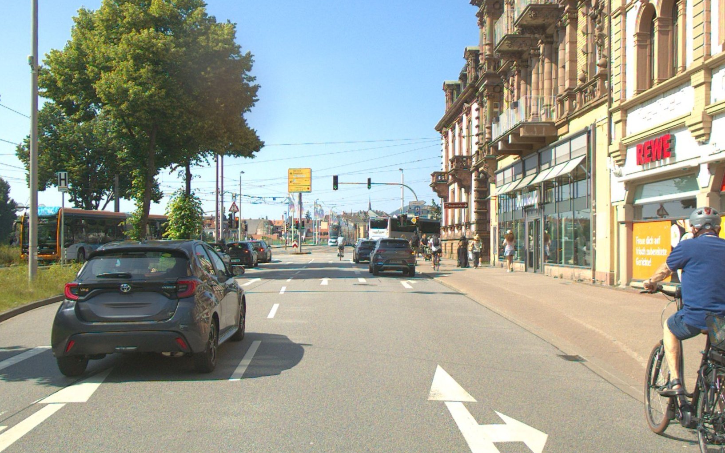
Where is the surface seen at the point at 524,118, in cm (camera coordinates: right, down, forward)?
(609, -385, 2704)

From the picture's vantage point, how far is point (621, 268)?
21.4 m

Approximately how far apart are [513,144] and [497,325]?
61.9 ft

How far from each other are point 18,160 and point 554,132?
5732 centimetres

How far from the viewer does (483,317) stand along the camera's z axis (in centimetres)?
1419

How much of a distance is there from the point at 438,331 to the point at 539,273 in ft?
54.6

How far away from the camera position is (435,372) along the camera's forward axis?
8180 millimetres

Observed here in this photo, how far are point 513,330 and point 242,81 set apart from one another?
69.8 feet

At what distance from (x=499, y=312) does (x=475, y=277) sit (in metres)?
11.6

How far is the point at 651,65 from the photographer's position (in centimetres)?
1979

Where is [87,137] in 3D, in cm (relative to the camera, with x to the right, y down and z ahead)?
(-2540, -783, 6601)

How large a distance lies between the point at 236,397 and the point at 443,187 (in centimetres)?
4861

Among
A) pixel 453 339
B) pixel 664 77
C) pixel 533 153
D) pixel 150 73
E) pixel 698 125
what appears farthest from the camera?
pixel 533 153

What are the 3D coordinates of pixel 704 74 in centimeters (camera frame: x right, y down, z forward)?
(757, -321, 1600)

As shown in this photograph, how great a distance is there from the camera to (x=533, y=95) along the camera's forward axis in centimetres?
3086

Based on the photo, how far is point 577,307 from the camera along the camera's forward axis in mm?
15543

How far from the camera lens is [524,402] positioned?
22.7ft

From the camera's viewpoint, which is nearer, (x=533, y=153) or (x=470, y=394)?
(x=470, y=394)

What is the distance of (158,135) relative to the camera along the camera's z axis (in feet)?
102

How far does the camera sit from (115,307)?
7.29m

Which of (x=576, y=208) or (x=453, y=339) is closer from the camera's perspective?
(x=453, y=339)

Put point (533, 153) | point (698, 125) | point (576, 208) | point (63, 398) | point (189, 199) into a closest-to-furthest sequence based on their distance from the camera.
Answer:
1. point (63, 398)
2. point (698, 125)
3. point (576, 208)
4. point (533, 153)
5. point (189, 199)

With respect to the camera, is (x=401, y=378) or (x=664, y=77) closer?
(x=401, y=378)
